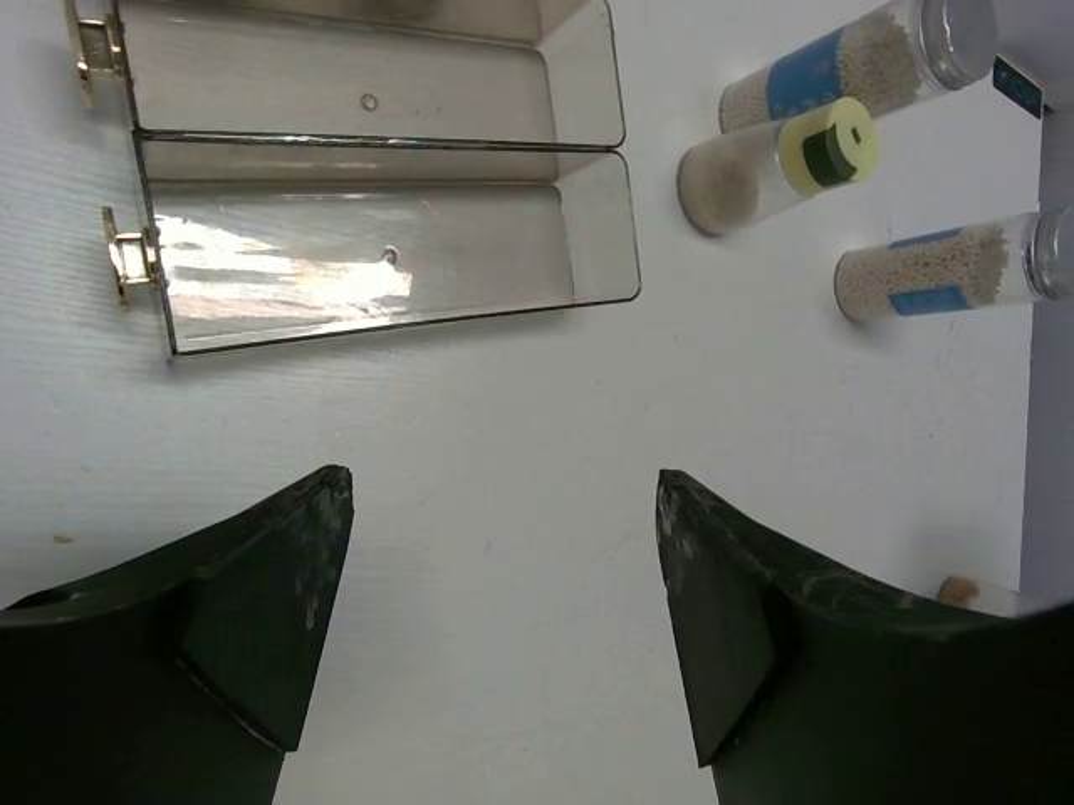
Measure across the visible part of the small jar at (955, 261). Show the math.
Real size ≈ 5.5 cm
Endpoints: (951, 230), (962, 309)
Apparent size = √((962 − 951)² + (309 − 230)²) = 80 px
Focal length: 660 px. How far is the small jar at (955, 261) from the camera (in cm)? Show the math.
Depth = focal length × real size ÷ apparent size = 660 × 5.5 ÷ 80 = 45.4 cm
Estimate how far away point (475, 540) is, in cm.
36.7
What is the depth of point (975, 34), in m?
0.349
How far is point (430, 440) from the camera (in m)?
0.353
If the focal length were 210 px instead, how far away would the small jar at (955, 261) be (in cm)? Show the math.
Depth = focal length × real size ÷ apparent size = 210 × 5.5 ÷ 80 = 14.4 cm
